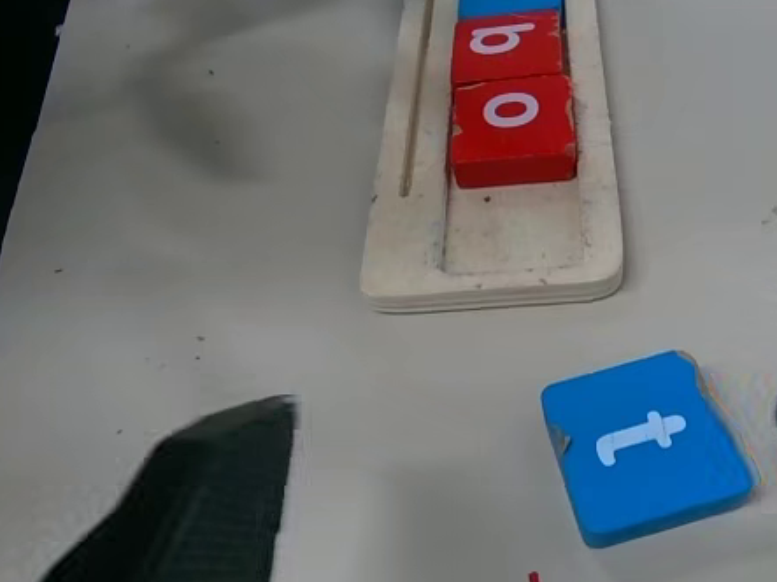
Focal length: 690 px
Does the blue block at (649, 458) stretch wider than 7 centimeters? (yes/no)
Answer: no
